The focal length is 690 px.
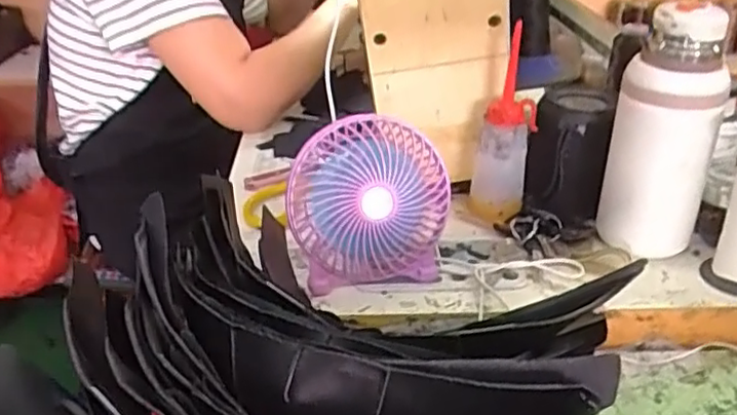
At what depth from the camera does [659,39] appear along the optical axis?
0.552 metres

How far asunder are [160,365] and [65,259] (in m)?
1.521

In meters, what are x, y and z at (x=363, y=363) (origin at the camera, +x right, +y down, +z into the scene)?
(-0.002, 0.077, 0.341)

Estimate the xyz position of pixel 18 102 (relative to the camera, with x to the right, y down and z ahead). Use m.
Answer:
(-0.862, -0.260, 1.694)

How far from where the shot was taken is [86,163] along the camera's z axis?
1.006 m

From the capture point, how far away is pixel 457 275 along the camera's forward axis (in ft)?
1.896

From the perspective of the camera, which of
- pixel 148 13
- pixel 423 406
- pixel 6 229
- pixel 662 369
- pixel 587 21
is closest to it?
pixel 423 406

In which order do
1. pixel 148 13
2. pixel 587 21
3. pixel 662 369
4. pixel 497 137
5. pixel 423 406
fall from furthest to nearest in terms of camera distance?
pixel 587 21 → pixel 148 13 → pixel 497 137 → pixel 662 369 → pixel 423 406

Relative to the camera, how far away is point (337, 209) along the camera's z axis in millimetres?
541

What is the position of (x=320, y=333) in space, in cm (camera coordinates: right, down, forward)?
(-2.7, 7.1, 38.6)

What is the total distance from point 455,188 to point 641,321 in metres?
0.234

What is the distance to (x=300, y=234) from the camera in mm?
554

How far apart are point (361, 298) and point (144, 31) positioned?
498mm

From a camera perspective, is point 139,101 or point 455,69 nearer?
point 455,69

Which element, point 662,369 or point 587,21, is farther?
point 587,21

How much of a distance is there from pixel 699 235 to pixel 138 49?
686mm

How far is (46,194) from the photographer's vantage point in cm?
183.7

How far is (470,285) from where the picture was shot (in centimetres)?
56.4

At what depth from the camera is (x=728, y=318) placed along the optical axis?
1.803 ft

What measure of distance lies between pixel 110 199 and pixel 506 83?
23.26 inches

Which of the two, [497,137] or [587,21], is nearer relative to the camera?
[497,137]

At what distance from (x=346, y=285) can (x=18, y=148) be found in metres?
1.496

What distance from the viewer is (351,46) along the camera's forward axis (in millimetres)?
1097
